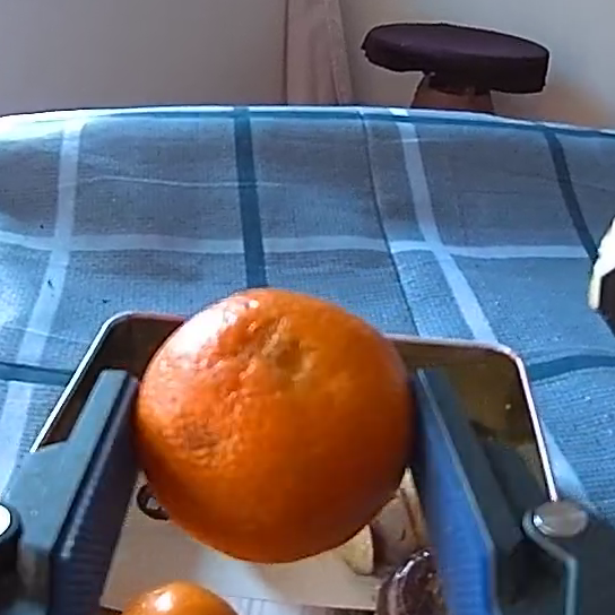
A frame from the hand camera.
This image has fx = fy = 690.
- To reach the dark stool at pixel <464, 63>, which way would the small orange fruit at pixel <276, 406> need to slide across the image, right or left?
A) left
B) right
- B)
- In the robot's view, is the small orange fruit at pixel <276, 406> narrower than 100 millimetres?
A) No
B) Yes
- B)
- For the dark stool at pixel <464, 63> to reach the small orange fruit at pixel <276, 406>, which depth direction relative to the camera is needed: farther or closer?
A) farther
B) closer
- B)
- To get the dark stool at pixel <464, 63> onto the small orange fruit at pixel <276, 406>, is the required image direction down or up?
A) up
B) down
- B)
